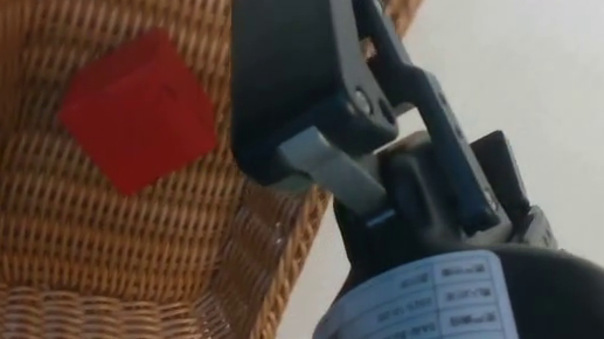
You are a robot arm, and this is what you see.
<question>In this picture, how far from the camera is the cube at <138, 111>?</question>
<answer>0.317 m</answer>
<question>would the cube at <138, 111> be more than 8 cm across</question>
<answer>no</answer>
